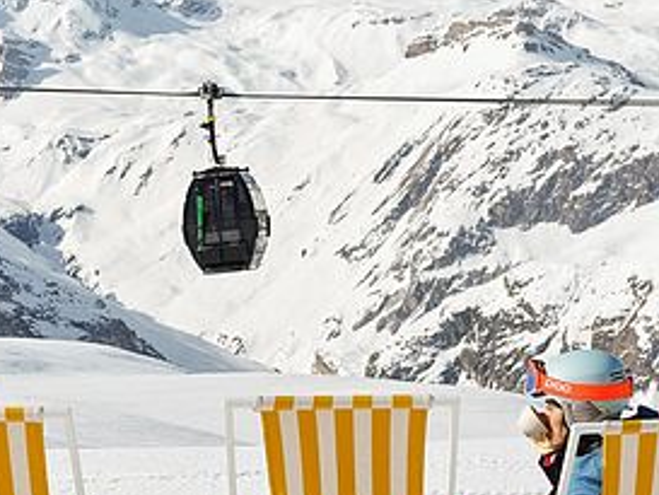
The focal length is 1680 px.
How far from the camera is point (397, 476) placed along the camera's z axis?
5.96m

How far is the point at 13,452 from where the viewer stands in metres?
5.89

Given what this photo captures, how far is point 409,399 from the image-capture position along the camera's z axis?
5.72m

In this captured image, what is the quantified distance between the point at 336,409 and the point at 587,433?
3.11 ft

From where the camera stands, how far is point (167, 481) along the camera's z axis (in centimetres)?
1743

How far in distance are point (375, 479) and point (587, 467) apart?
3.23 ft

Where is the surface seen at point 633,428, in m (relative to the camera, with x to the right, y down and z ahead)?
(1.07, 0.64, 5.84)

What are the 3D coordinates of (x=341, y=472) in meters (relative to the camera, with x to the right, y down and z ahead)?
(0.04, 0.79, 5.93)

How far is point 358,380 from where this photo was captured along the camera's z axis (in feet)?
137

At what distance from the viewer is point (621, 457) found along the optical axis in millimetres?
5909

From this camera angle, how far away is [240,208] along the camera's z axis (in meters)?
16.8

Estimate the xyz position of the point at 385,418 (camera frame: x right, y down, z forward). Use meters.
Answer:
(0.19, 0.60, 5.87)

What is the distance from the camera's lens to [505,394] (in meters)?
39.8

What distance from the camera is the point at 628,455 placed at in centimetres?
590
